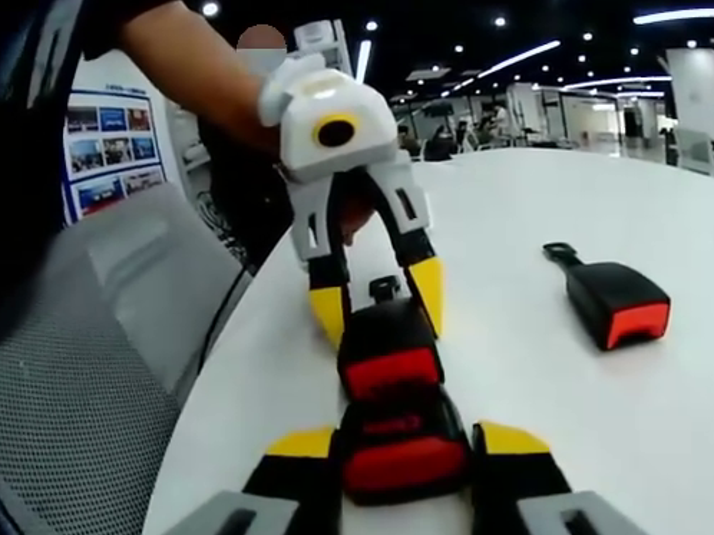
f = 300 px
<question>What distance separates pixel (142, 238) from pixel (201, 380) in inches?</question>
<answer>7.0 inches</answer>
<question>Pixel (142, 238): more than 7 inches from the lens or not?</question>
<answer>Yep</answer>
<question>How far does pixel (460, 408) lie from the point of view of this shot in inches?</question>
<answer>5.1 inches</answer>
<question>Distance from camera to pixel (568, 205) minus distance to pixel (201, 380): what is it in inches?</question>
<answer>5.9 inches</answer>
<question>depth of pixel (208, 474)
[inches]</question>
<answer>4.9 inches</answer>
<question>For this image, is pixel (357, 462) less than 2 inches away from the camera?</question>
<answer>Nope</answer>
<question>What depth would a depth sensor at the camera report for pixel (443, 62) in inches?</question>
<answer>184.2 inches</answer>
